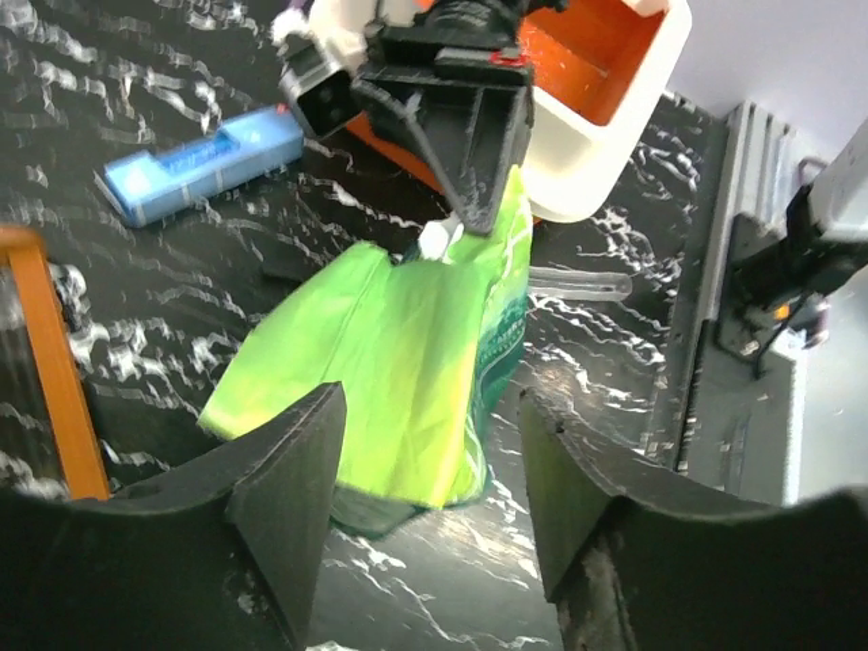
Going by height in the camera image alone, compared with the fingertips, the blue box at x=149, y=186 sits higher.
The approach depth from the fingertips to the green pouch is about 7.6 cm.
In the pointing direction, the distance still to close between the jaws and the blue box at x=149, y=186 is 27.0 cm.
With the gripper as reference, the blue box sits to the left.
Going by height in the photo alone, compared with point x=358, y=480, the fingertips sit higher.
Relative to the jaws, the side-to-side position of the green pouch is 0.6 cm to the left.
